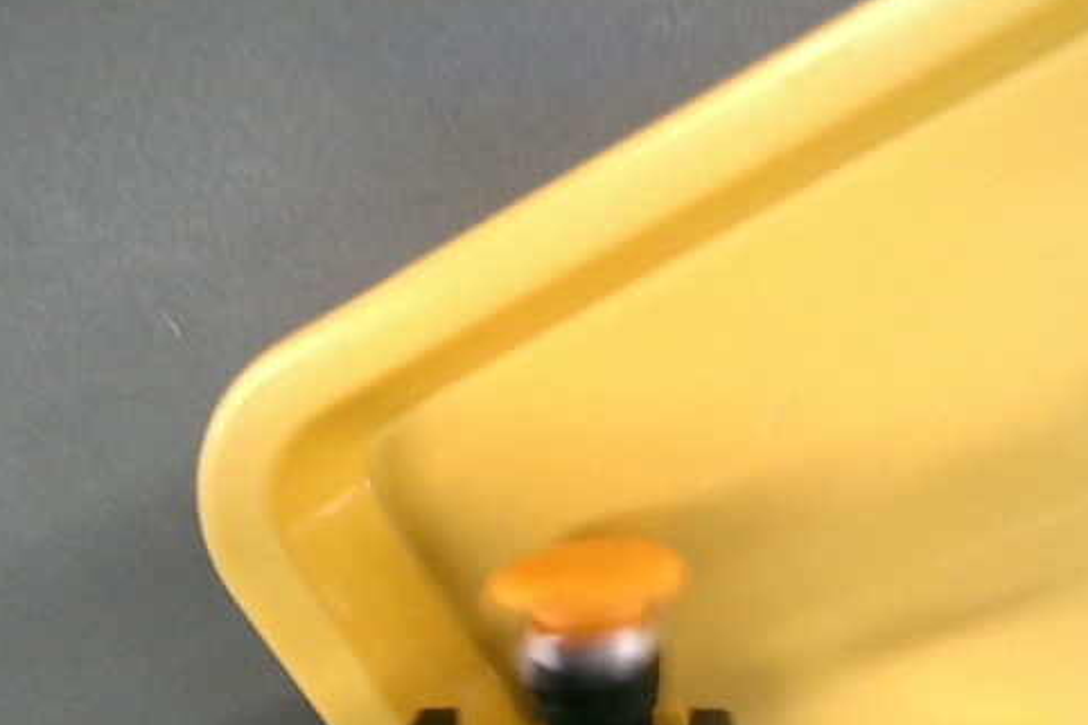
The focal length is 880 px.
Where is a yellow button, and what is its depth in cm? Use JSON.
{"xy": [585, 586], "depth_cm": 17.2}
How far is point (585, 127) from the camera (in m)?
0.173
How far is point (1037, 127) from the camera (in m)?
0.172
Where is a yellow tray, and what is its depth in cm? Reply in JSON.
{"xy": [1057, 211], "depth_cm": 17.6}
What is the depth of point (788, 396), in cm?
18.6
